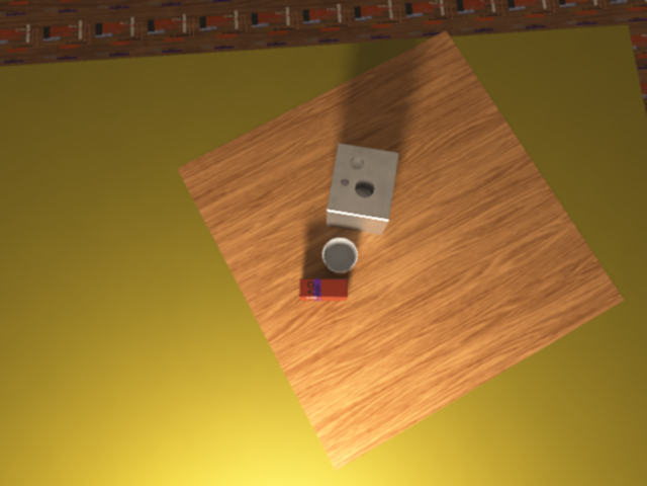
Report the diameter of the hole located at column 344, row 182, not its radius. 0.01 meters
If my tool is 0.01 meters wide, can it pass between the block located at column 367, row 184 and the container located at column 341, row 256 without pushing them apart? yes
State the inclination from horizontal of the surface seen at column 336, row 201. 0°
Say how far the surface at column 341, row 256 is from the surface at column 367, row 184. 0.10 meters
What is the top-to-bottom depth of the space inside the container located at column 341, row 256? 0.02 meters
